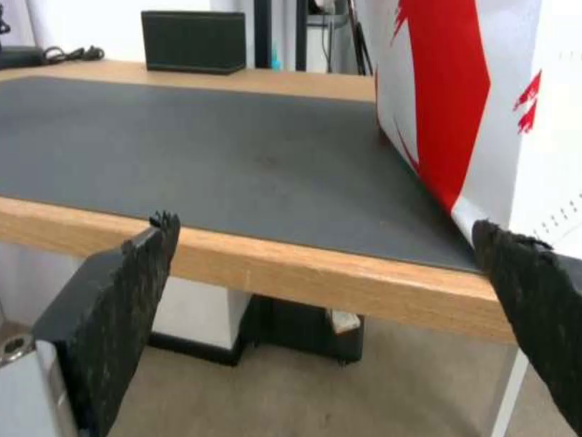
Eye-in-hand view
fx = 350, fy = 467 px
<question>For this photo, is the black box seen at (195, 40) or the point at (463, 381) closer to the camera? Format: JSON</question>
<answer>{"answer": "black box seen at (195, 40)"}</answer>
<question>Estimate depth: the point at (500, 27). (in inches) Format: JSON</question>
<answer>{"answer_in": 6.6}</answer>
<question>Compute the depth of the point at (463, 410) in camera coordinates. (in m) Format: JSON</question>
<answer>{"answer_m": 1.160}</answer>
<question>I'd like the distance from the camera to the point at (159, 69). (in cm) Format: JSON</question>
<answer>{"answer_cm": 80.2}</answer>
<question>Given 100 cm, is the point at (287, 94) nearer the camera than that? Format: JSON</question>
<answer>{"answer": true}</answer>
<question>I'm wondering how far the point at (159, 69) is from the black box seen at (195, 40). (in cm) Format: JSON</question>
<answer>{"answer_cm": 10.8}</answer>
